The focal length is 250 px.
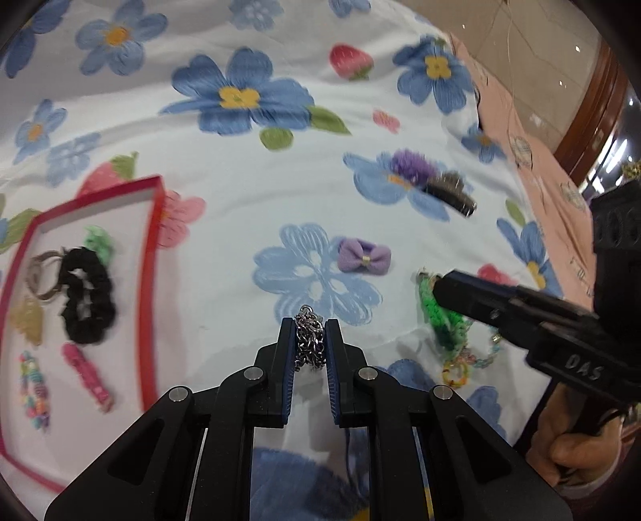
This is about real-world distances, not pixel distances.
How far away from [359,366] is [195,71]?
51.7 cm

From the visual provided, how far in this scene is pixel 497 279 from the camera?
0.258 m

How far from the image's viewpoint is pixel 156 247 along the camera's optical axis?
189 millimetres

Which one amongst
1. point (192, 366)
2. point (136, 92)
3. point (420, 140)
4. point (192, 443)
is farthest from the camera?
point (420, 140)

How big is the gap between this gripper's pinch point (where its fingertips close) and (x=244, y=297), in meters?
0.073

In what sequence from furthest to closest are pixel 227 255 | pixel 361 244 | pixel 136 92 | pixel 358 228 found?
pixel 136 92 → pixel 358 228 → pixel 361 244 → pixel 227 255

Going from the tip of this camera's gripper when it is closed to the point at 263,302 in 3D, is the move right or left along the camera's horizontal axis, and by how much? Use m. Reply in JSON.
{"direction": "left", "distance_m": 0.035}

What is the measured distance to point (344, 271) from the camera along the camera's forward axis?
21.8 cm

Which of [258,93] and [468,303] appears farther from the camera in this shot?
[258,93]

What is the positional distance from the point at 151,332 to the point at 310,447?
0.130 m

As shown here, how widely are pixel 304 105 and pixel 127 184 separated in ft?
1.065

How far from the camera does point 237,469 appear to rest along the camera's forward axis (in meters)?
0.040

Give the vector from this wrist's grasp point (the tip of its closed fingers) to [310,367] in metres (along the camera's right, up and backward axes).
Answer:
(0.001, -0.037, -0.032)

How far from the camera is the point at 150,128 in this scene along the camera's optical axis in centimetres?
27.3

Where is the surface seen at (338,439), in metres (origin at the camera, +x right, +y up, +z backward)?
(0.018, -0.107, -0.123)

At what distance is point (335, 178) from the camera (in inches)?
11.40

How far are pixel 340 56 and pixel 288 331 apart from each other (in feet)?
1.953

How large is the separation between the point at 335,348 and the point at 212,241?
0.157 meters

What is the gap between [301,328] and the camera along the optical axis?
0.413 feet

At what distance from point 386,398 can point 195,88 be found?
507mm

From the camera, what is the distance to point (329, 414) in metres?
0.137

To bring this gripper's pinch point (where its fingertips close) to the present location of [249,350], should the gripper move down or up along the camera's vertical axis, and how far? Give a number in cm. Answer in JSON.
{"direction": "down", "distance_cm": 2.5}

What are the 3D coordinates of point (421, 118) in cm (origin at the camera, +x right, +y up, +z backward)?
(28.2, 36.6, -49.7)

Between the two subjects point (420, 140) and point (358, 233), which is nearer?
point (358, 233)

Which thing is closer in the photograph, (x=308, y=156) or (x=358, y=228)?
(x=358, y=228)

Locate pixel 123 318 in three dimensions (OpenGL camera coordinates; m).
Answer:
(-0.144, -0.042, -0.149)

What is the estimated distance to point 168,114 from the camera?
282 mm
